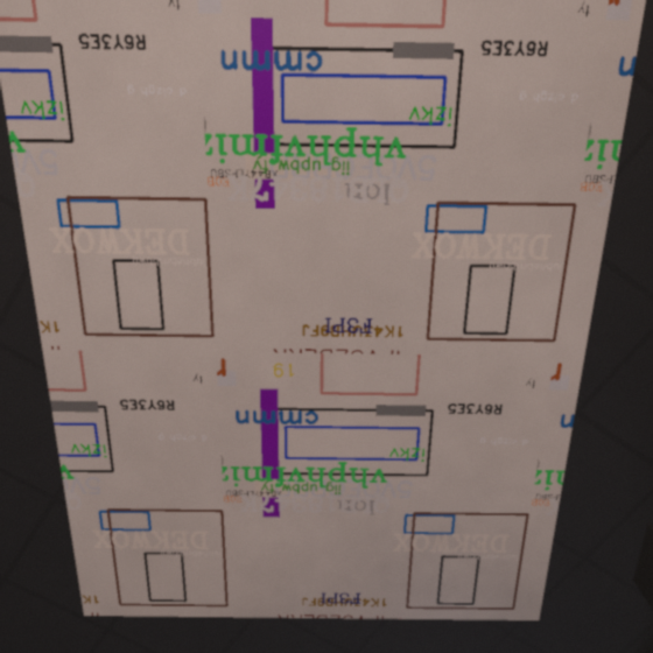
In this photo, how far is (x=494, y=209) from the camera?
0.21 meters

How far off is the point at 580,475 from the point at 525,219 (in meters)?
0.11

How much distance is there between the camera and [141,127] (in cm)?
19.7

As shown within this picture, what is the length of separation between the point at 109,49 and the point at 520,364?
0.18 metres

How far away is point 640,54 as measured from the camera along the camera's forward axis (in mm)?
190

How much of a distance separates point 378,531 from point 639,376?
12.5 cm

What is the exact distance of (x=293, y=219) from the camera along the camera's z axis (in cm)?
20.7

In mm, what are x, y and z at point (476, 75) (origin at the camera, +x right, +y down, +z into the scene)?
(50, -83, 192)

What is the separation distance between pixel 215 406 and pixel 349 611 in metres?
0.12

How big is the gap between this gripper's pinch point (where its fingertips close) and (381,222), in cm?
13.9

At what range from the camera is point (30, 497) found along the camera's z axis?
24.5cm

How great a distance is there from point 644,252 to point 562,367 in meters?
0.05

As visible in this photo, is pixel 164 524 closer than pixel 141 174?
No

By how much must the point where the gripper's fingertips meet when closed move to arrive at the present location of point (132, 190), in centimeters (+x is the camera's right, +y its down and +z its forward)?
(-6.7, -8.2, 11.4)

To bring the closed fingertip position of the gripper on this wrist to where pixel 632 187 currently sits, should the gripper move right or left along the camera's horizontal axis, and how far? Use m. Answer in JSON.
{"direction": "right", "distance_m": 0.110}

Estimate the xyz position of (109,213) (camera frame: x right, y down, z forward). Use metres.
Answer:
(-0.078, -0.040, 0.206)

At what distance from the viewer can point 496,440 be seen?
23.6 centimetres

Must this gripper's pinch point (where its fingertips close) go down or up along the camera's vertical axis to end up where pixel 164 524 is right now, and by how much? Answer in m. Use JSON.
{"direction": "down", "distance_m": 0.051}

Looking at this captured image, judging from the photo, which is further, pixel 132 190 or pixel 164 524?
pixel 164 524

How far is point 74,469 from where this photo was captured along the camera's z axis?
0.24m

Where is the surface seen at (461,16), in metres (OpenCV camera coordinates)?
(0.043, -0.100, 0.186)

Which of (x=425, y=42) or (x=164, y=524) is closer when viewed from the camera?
(x=425, y=42)

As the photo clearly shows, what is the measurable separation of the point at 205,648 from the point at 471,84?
268mm

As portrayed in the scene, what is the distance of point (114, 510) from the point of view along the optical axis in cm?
24.7

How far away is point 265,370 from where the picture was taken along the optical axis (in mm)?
226
